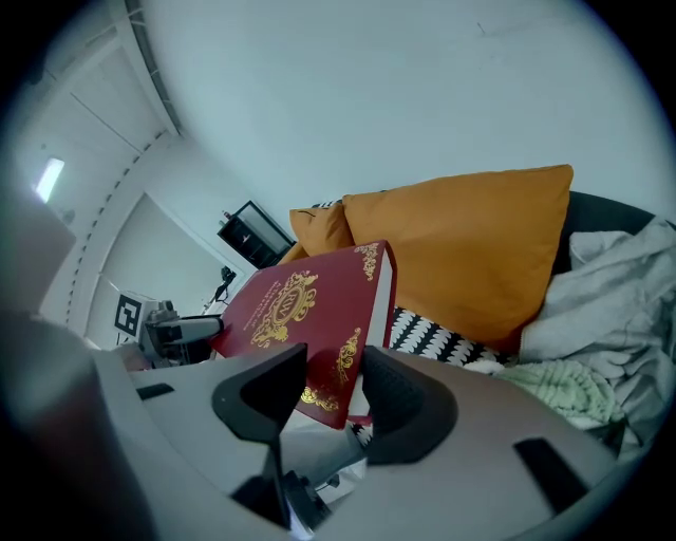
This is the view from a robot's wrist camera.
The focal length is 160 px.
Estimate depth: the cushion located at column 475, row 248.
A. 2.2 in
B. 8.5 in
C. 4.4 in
B
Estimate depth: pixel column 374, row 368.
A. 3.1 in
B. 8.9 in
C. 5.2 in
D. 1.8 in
A
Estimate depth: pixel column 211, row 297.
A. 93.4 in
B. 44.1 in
A
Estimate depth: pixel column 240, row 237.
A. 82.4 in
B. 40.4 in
A
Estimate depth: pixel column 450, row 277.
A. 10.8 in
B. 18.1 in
A
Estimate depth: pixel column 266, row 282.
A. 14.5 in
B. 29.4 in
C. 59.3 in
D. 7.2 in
D
